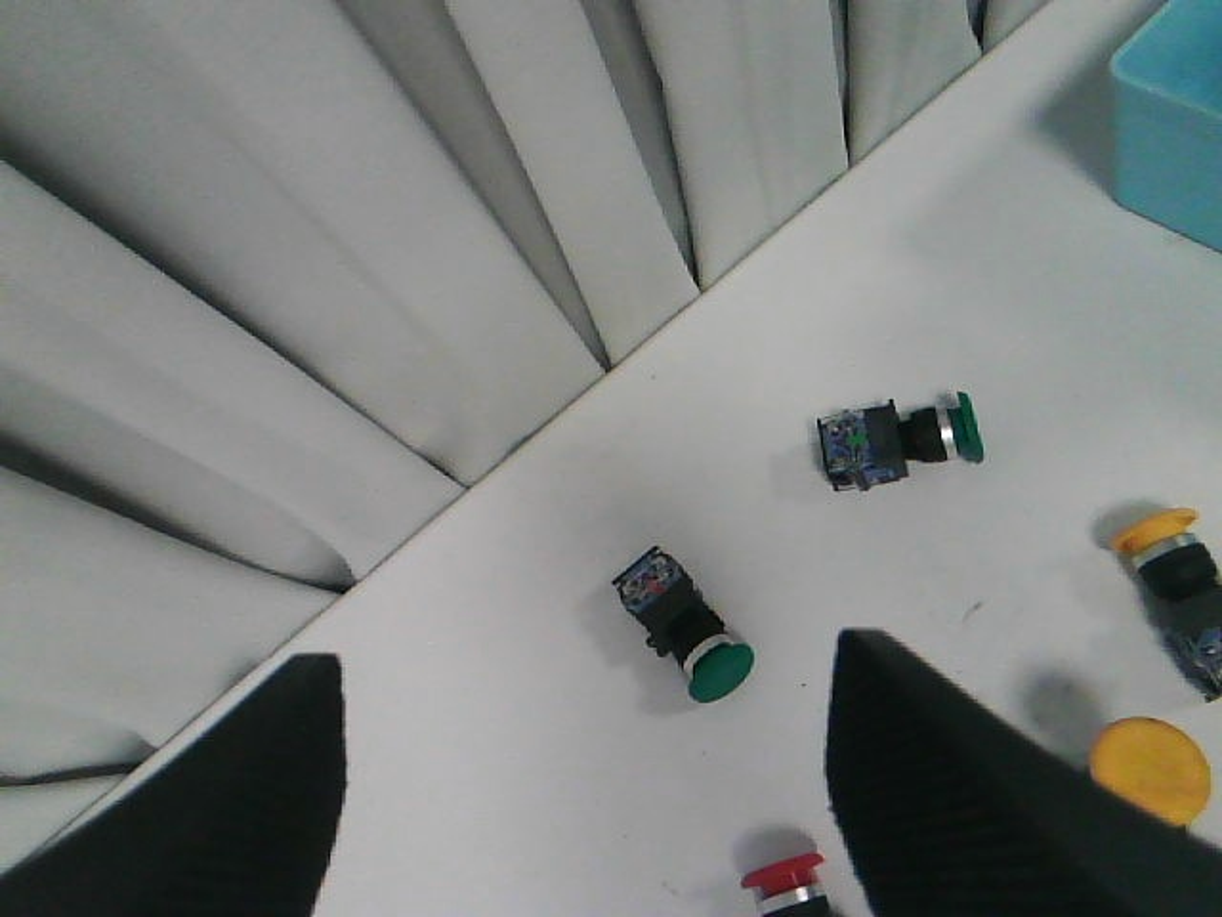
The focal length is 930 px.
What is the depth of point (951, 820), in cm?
8.2
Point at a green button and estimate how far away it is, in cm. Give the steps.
Location: (722, 667)
Opposite edges: (693, 697), (746, 645)
Apparent size = √((746 - 693)² + (697 - 645)²) = 74 px
True size ≈ 3.7 cm
Depth = focal length · true size / apparent size = 930 · 3.7 / 74 = 46.5 cm
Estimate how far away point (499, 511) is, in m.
0.578
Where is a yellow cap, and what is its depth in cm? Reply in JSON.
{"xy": [1142, 759], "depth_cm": 34.2}
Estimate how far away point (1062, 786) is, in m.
0.076
